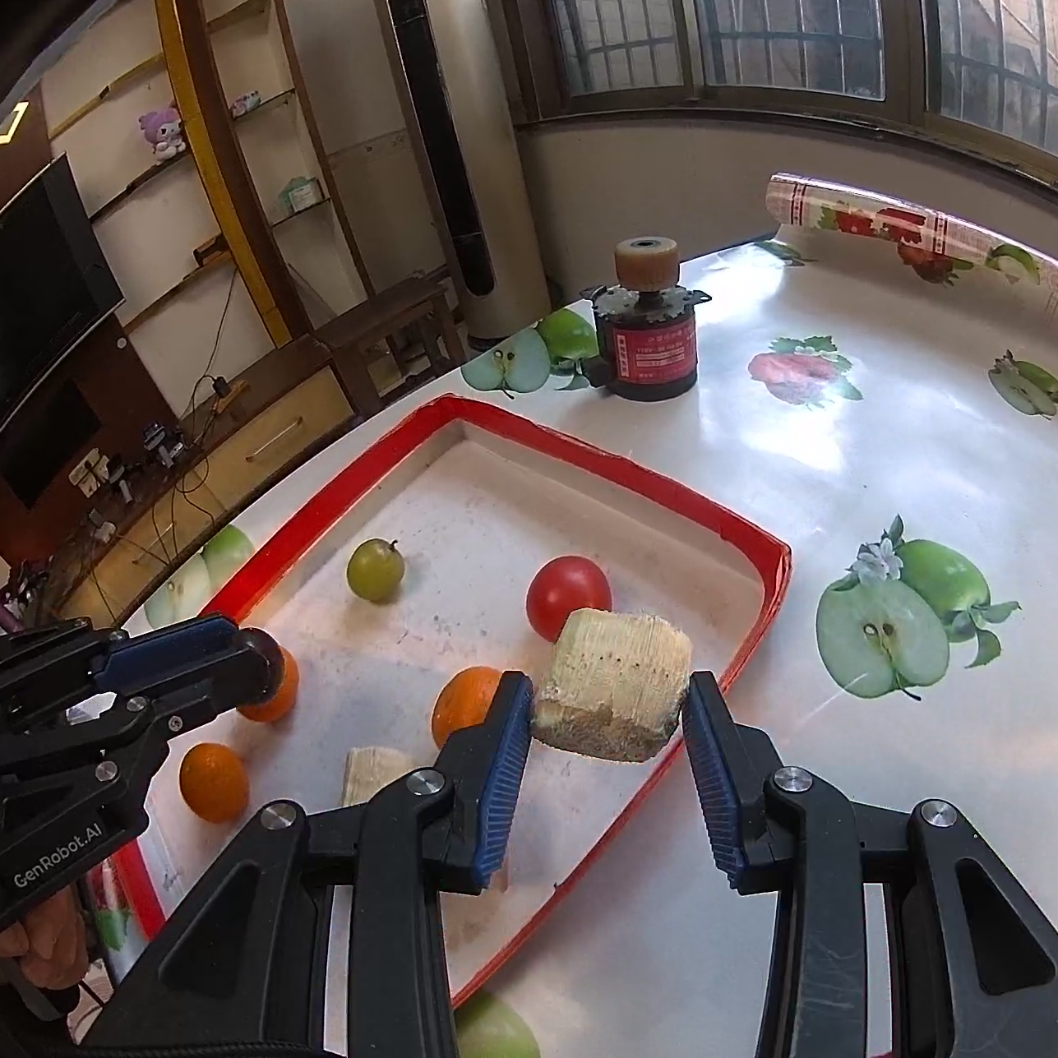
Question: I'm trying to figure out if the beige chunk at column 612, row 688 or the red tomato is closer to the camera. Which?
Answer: The beige chunk, it seems.

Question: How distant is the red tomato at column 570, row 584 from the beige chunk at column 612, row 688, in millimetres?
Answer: Best guess: 75 mm.

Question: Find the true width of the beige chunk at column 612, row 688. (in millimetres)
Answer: Looks like 29 mm.

